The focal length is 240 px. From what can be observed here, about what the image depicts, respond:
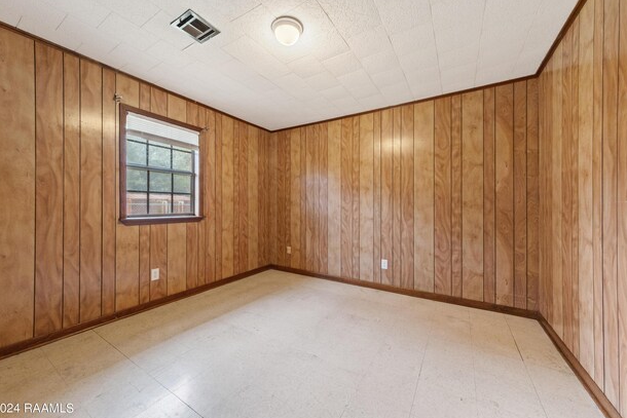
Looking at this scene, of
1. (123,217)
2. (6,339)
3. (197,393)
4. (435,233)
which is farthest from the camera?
(435,233)

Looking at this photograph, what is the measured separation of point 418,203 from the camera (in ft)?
9.85

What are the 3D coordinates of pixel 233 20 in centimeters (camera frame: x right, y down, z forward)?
(-57, -135, 170)

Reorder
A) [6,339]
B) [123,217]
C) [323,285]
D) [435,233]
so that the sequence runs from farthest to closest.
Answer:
[323,285] > [435,233] > [123,217] > [6,339]

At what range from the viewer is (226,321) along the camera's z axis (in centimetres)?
233

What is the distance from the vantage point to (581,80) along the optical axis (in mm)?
1622

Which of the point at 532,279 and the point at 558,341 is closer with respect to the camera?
the point at 558,341

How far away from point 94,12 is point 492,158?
3.71m

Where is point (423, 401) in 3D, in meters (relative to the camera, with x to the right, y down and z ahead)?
(0.64, 1.12, 1.39)

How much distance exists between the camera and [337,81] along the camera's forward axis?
2.59m

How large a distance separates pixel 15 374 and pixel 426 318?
3.24 metres

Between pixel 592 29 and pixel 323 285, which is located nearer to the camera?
pixel 592 29

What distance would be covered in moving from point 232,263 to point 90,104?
96.1 inches

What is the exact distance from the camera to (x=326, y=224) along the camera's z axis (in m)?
3.75

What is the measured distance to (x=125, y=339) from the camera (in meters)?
2.00

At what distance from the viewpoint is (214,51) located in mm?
2061

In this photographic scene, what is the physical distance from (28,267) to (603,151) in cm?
401

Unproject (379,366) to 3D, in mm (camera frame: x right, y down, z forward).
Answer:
(471, 1122, 1699)

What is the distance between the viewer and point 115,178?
2.34 m

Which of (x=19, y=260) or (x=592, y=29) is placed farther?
(x=19, y=260)

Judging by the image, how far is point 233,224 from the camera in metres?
3.65

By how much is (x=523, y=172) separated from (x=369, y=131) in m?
1.79

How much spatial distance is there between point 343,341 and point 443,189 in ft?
6.74
